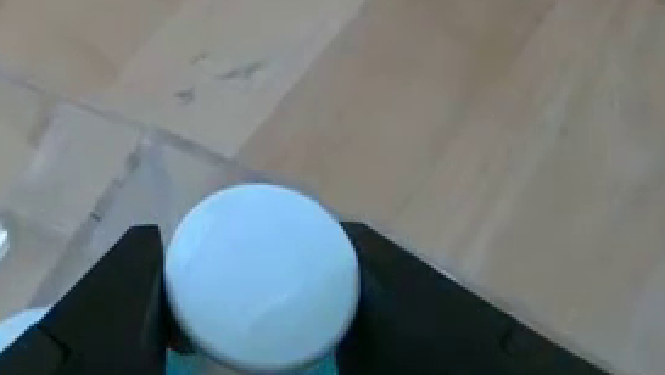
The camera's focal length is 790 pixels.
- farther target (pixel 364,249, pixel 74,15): pixel 74,15
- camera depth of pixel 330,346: 8.9 centimeters
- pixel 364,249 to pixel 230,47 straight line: 15.5 centimeters
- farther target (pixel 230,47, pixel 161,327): pixel 230,47
